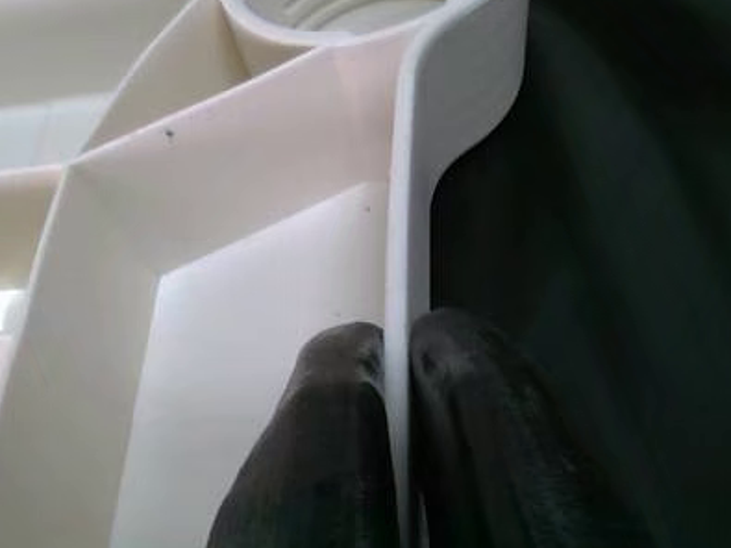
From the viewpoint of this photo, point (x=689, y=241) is 5.4 inches away.
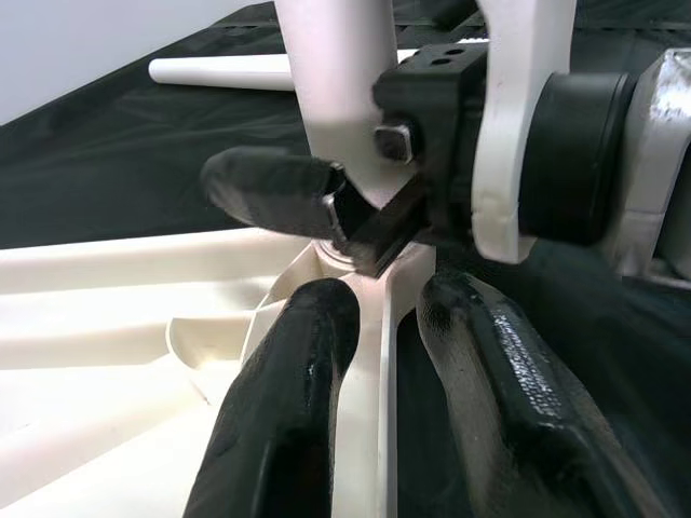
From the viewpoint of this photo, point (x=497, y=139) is 3.9 inches away.
